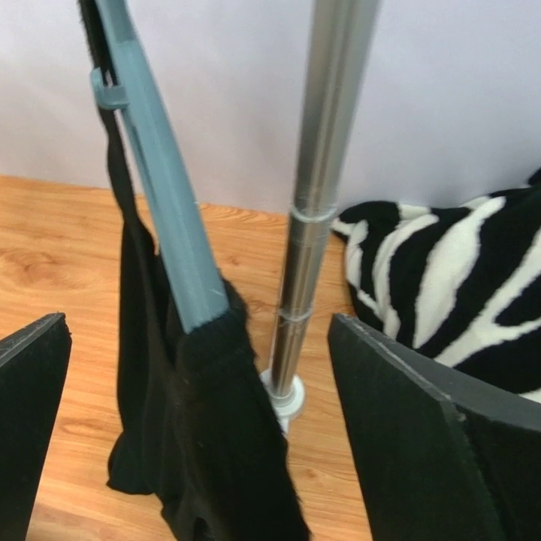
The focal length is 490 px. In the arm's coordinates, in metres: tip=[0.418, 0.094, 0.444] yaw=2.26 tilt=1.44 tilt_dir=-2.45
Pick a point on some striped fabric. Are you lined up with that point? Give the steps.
Striped fabric: at (525, 282)
Going straight down, the gripper lands at: (198, 324)
Offset right in the picture ≈ 0.261 m
Offset up in the picture ≈ 0.142 m
Picture right, in the arm's axes = (cos(yaw), sin(yaw)) = (cos(2.26), sin(2.26)) = (-0.636, 0.772)
Picture up, in the arm's axes = (-sin(yaw), cos(yaw)) = (-0.772, -0.636)
Move = offset right × picture right + offset up × picture up = 0.261 × (-0.636, 0.772) + 0.142 × (-0.772, -0.636) = (-0.276, 0.111) m
New position = tip + move = (0.418, 0.094) + (-0.276, 0.111) = (0.142, 0.205) m
Distance to move = √((-0.276)² + 0.111²) = 0.297 m
Lined up (within 0.02 m)? 0.297 ≥ 0.02, so no
